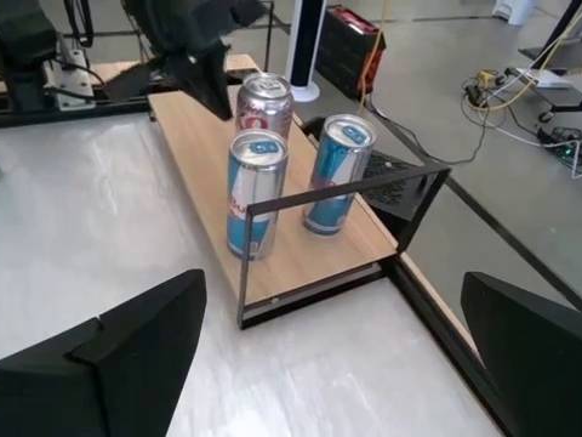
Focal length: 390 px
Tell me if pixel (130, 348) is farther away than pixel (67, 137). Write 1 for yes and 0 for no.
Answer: 0
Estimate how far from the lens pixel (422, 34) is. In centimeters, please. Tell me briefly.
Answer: 350.3 centimeters or so.
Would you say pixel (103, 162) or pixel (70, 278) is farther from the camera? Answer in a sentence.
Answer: Pixel (103, 162) is farther.
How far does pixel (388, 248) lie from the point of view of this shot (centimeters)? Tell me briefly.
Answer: Approximately 46.1 centimeters.
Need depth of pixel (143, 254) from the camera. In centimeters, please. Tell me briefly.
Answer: 46.4 centimeters, roughly.
